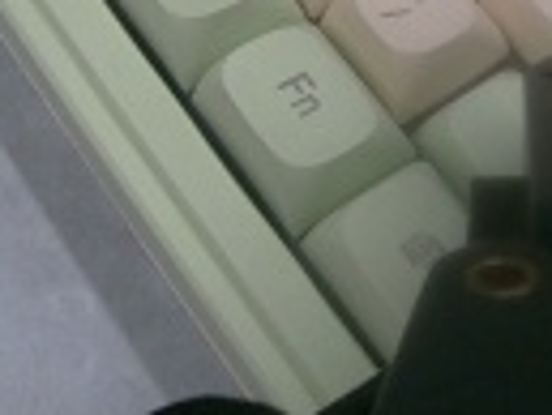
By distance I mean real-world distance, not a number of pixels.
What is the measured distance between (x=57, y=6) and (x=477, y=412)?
0.09 meters

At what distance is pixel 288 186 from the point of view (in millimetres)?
108

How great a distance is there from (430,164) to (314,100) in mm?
15

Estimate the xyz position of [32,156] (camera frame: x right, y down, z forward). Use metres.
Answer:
(-0.032, -0.008, 0.140)

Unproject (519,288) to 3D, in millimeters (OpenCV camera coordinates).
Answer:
(19, 6, 70)

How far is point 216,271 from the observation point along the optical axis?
11.2cm

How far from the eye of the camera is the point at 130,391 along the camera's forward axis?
12.7 cm

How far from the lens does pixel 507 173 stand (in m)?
0.09

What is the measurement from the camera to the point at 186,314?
131 mm

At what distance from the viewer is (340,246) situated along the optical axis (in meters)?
0.10

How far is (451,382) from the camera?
62 millimetres

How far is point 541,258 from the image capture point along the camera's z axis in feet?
0.23

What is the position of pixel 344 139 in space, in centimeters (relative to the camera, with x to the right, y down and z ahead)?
(0.8, -0.8, 10.7)

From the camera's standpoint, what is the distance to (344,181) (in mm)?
107

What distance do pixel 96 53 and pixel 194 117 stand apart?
0.01 m

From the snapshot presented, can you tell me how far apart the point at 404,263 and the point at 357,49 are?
2.9 centimetres

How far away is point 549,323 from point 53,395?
0.257 ft
